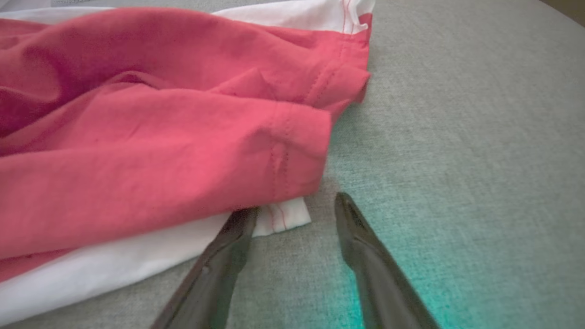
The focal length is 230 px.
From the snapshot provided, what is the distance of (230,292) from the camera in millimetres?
72

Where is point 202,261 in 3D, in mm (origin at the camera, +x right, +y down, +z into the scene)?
(-29, 31, 72)

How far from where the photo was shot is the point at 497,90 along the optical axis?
0.14 meters

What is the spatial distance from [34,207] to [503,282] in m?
0.18

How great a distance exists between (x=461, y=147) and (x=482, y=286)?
68 mm

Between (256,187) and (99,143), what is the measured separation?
2.83 inches

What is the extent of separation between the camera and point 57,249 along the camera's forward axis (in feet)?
0.27

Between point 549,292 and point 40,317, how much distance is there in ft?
0.65

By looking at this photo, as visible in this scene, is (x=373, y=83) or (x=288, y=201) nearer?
(x=288, y=201)

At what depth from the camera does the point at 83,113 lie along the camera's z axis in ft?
0.33

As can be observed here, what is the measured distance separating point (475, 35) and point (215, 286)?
24.3 cm

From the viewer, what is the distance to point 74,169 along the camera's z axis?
81 mm

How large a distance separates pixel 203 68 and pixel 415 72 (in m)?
0.13

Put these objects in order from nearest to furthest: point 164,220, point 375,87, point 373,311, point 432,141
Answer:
point 373,311
point 164,220
point 432,141
point 375,87

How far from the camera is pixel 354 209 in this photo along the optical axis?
90mm

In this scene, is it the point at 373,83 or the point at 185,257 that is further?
the point at 373,83

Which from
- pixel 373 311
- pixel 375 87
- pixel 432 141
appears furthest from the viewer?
pixel 375 87

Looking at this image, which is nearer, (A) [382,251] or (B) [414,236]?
(A) [382,251]

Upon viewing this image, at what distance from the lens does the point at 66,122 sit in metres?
0.10

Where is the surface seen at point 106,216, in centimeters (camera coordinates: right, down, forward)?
(-6.6, 1.8, 7.9)

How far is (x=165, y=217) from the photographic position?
0.259 feet

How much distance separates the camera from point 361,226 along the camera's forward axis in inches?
3.23

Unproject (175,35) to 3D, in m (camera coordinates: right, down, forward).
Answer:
(-0.052, -0.057, 0.106)
